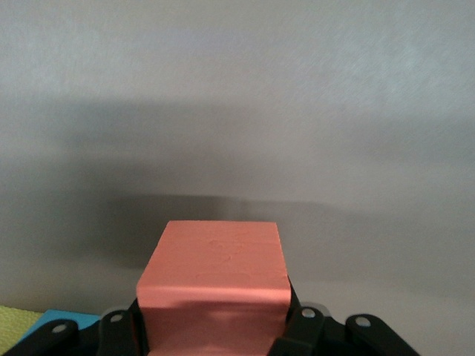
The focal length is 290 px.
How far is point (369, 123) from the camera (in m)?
0.210
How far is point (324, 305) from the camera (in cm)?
25.5
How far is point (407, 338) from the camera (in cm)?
26.1
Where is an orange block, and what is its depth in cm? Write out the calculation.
Location: (213, 287)
Edge pixels: (137, 288), (289, 288)
Size in pixels = 289 - 137 = 152 px
Real size ≈ 6.0 cm
Distance from the camera = focal length * real size / size in pixels = 290 * 6.0 / 152 = 11.4 cm
